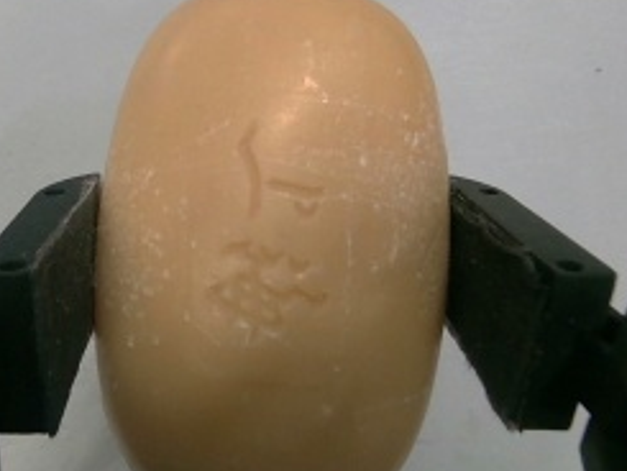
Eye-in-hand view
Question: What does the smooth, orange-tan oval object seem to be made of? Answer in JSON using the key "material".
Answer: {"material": "soap"}

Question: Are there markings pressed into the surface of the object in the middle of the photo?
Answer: Yes, there are.

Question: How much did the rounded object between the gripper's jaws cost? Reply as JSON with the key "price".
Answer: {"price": "can't tell from the photo"}

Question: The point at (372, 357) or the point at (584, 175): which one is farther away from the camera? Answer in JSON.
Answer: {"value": "point at (584, 175)"}

